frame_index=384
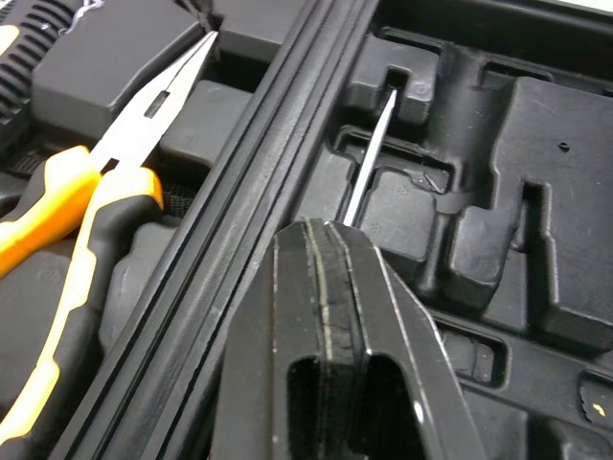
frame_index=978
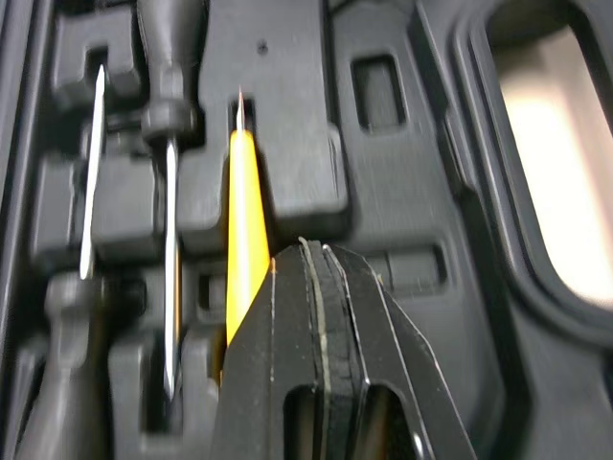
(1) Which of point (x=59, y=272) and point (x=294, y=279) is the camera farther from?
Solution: point (x=59, y=272)
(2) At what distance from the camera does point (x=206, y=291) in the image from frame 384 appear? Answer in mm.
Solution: 93
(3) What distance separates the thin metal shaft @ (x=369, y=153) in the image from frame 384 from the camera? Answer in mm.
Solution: 131
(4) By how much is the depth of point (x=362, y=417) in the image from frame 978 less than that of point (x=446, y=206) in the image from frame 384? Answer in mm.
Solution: 74
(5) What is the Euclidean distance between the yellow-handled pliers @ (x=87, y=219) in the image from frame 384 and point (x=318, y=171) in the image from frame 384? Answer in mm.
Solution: 70
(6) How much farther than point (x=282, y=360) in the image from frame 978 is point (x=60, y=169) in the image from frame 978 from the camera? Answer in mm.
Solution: 58
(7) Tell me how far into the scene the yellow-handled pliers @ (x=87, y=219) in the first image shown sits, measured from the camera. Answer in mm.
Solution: 108
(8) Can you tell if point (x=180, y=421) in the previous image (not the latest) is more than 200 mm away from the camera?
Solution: nope
